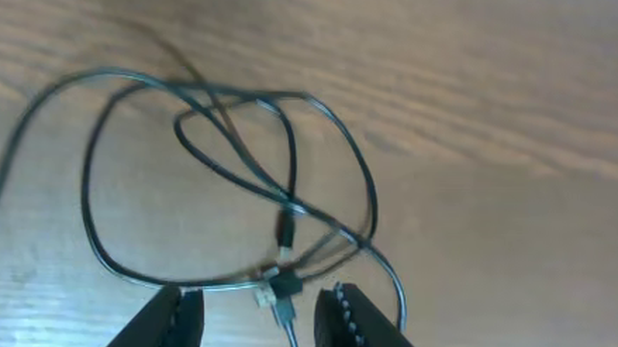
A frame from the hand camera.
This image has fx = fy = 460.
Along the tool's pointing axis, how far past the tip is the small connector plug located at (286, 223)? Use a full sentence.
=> The along-axis distance from the fingertips to the small connector plug located at (286, 223) works out to 20.5 centimeters.
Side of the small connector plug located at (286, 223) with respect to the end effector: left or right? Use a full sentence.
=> Aligning the TCP with the small connector plug located at (286, 223) requires a shift to the right.
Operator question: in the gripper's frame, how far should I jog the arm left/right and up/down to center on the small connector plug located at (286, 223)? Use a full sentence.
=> The in-plane displacement from the gripper axis to the small connector plug located at (286, 223) amounts to 1.9 centimeters right and 12.3 centimeters down.
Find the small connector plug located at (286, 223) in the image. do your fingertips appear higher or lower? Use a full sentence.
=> The fingertips are lower in the image.
